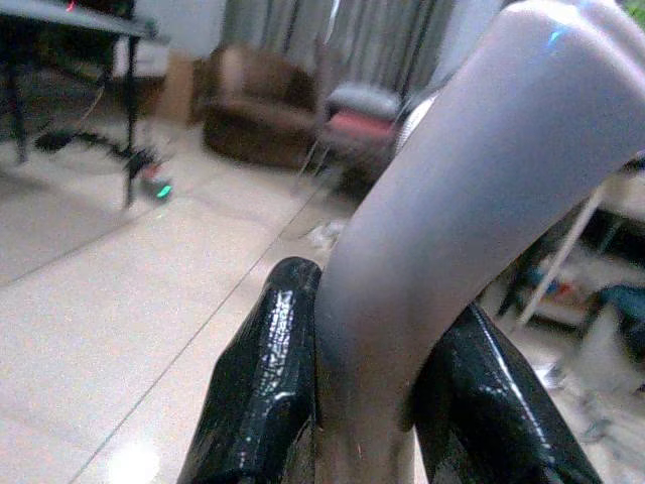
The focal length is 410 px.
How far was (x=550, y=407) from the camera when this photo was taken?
60 mm

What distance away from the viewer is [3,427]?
745mm

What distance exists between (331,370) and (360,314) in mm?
13

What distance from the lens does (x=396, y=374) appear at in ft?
0.22

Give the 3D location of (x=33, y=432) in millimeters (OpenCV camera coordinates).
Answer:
(-533, 358, 748)

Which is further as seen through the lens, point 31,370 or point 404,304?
point 31,370

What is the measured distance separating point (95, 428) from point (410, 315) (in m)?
0.92

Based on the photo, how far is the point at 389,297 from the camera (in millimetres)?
60

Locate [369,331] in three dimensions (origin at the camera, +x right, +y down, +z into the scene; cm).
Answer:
(0.7, 1.5, 6.3)

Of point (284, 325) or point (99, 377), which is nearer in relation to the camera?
point (284, 325)

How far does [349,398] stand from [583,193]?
0.05m

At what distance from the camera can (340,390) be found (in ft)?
0.23

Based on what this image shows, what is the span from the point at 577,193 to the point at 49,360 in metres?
1.06

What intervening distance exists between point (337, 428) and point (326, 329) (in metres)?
0.02

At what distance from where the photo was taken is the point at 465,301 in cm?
6.1

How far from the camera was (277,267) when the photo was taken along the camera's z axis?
85 mm

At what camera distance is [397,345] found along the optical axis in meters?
0.06

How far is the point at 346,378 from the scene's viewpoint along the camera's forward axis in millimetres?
68

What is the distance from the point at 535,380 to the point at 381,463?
0.117 ft

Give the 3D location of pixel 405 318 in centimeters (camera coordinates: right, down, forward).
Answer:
(1.2, 1.2, 6.1)
